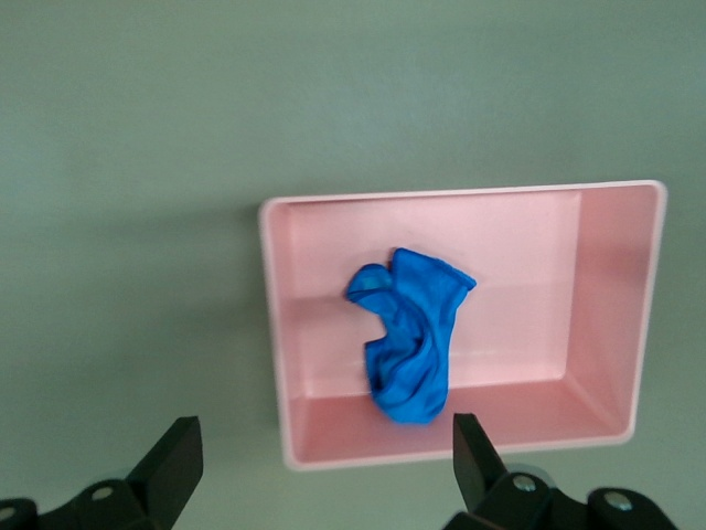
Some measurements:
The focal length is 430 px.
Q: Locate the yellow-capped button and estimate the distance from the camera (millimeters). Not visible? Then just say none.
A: none
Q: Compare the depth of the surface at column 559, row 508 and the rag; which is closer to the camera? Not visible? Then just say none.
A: surface at column 559, row 508
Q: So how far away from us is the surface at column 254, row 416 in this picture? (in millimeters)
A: 471
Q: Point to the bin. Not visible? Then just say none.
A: column 618, row 287
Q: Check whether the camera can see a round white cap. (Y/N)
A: N
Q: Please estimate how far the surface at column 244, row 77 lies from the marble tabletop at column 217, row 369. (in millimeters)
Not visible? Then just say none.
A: none
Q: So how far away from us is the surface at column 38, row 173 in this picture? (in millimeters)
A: 395
